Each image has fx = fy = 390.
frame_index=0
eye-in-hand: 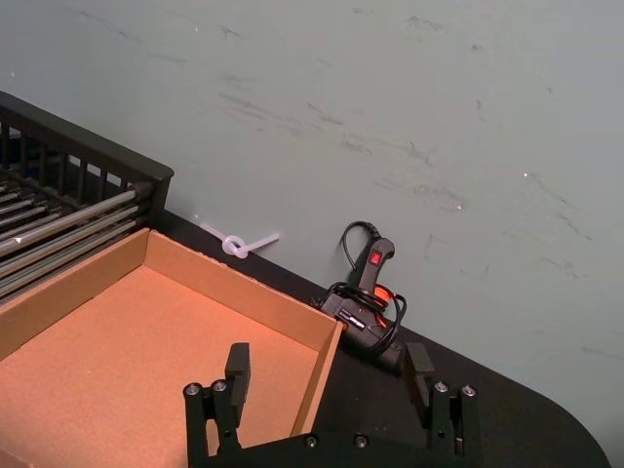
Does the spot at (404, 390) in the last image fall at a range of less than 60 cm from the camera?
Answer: yes
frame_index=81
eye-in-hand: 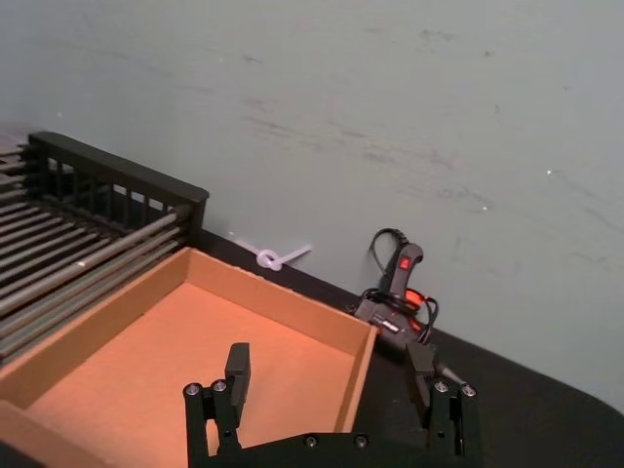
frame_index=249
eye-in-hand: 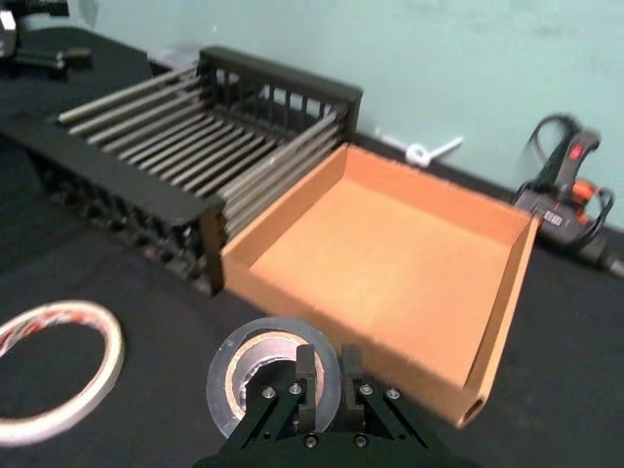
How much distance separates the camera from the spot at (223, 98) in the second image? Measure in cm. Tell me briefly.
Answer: 43.2 cm.
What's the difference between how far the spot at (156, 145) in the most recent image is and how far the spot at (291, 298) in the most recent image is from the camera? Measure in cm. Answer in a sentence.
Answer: It's 17.6 cm deeper.
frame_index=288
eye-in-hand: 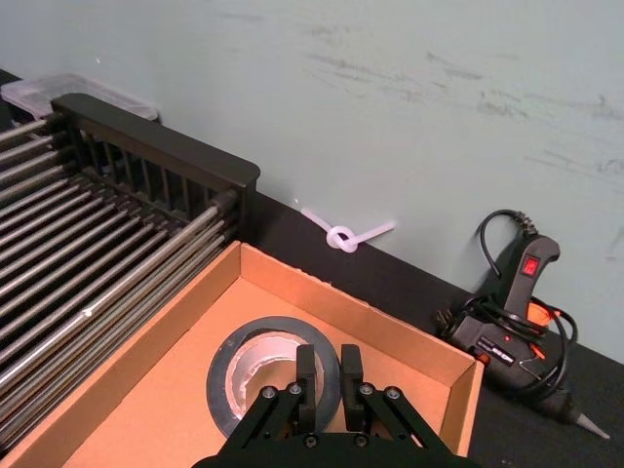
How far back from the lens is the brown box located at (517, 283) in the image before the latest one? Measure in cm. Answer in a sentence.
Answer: I'd say 28.2 cm.
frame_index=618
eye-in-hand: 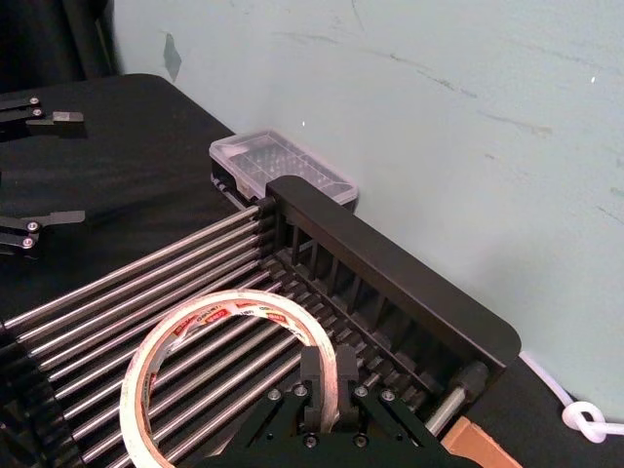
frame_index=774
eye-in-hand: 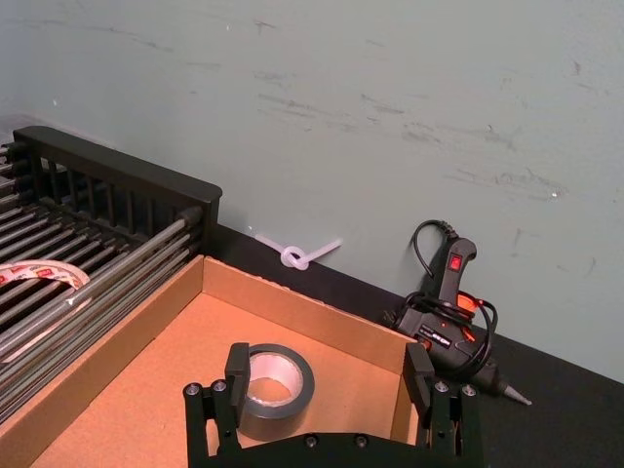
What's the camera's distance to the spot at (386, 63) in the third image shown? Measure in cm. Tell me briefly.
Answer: Around 44.9 cm.
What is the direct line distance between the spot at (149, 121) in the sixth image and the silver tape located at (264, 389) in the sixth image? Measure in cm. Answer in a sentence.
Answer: My estimate is 32.3 cm.
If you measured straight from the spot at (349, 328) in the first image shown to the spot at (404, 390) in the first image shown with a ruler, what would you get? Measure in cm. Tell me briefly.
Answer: roughly 7.4 cm
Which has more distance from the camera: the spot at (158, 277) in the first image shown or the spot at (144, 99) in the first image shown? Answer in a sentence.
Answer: The more distant is the spot at (144, 99) in the first image shown.
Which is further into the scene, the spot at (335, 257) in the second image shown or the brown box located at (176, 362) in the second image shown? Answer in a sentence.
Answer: The spot at (335, 257) in the second image shown is further away.
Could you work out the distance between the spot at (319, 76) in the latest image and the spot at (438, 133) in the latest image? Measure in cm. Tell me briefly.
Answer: About 11.3 cm.
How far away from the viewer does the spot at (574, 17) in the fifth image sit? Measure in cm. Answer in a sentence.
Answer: It's about 20.5 cm away.
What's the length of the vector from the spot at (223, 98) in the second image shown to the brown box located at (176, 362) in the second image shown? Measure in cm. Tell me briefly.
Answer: About 28.7 cm apart.
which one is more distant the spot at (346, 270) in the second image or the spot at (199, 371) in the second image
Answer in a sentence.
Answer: The spot at (346, 270) in the second image is deeper.
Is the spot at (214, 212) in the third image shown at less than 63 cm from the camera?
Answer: yes
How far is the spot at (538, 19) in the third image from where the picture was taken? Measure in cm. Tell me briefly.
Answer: 34.1 cm, roughly.
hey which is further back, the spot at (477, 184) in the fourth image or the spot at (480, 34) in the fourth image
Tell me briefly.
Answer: The spot at (477, 184) in the fourth image, by depth.
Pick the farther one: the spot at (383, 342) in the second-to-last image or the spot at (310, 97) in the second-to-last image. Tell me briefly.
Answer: Looks like the spot at (310, 97) in the second-to-last image.
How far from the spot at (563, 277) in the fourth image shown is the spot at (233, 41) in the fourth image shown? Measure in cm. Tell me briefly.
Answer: Roughly 33.7 cm.
